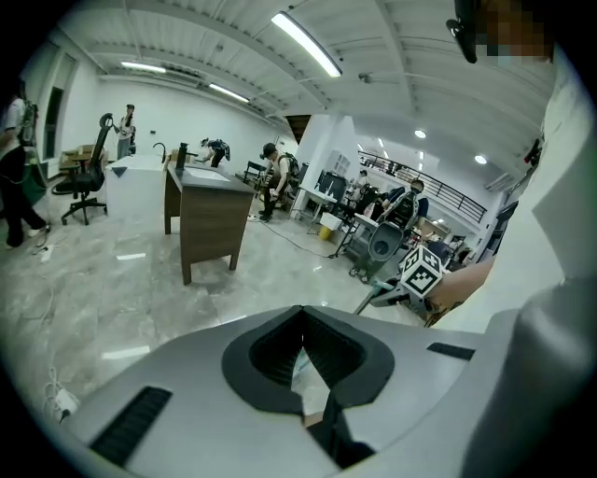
Report the depth value at the spot at pixel (372, 273).
173 cm.
Which is nearer to us in this shot, the spot at pixel (283, 301) or the spot at pixel (296, 240)?
The spot at pixel (283, 301).
Depth estimate for the spot at pixel (278, 208), please.
306 cm.
The spot at pixel (420, 273) and the spot at pixel (329, 260): which is further from the camera?
The spot at pixel (329, 260).
is the spot at pixel (375, 296) closer than 20 cm to the camera
Answer yes or no.
No.
Using depth, how far is the spot at pixel (278, 208) from the spot at pixel (372, 273)?
226 cm.
How far is the spot at pixel (283, 301) to the spot at pixel (420, 273)?
106 cm.
